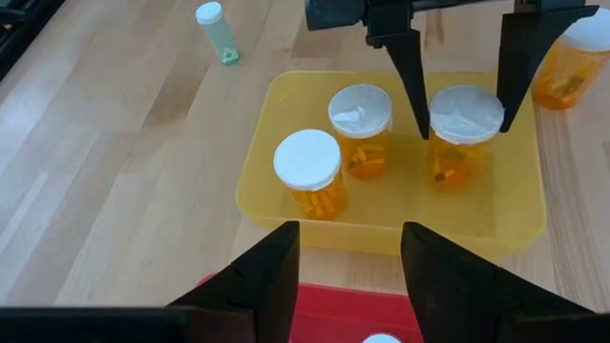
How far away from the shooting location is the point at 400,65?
214mm

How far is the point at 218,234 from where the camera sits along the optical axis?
30.3cm

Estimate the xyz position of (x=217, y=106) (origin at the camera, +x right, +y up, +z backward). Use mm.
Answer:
(-91, 68, -381)

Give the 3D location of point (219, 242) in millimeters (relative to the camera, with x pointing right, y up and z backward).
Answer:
(-70, -59, -298)

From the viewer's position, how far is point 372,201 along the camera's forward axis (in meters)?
0.288

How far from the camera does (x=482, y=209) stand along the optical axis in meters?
0.267

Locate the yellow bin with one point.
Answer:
(519,228)

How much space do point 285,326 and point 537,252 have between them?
234 mm

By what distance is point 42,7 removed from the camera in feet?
1.717

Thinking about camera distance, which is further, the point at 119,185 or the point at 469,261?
the point at 119,185

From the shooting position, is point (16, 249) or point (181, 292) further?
point (16, 249)

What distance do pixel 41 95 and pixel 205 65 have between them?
0.695 ft

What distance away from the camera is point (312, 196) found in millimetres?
242

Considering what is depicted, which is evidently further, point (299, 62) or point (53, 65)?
point (53, 65)

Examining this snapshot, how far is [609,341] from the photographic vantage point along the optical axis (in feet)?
0.117

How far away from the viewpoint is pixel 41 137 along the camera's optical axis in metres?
0.408

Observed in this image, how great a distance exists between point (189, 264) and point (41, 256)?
146 mm
